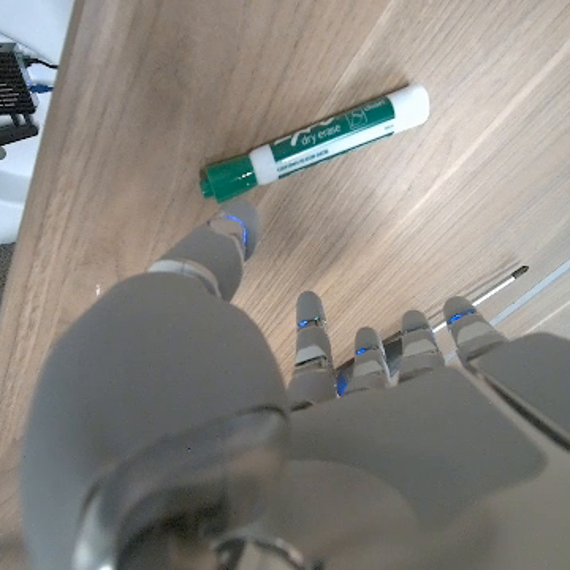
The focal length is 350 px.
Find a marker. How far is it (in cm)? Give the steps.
Location: (314, 143)
Edges: (199, 189), (428, 100)
Span in the image = √((428 - 199)² + (189 - 100)²) = 246 px
Real span ≈ 12.3 cm
Depth = focal length · real span / span in the image = 350 · 12.3 / 246 = 17.5 cm
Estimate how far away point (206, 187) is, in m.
0.183
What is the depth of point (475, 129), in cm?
21.6
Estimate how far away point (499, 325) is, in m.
0.430
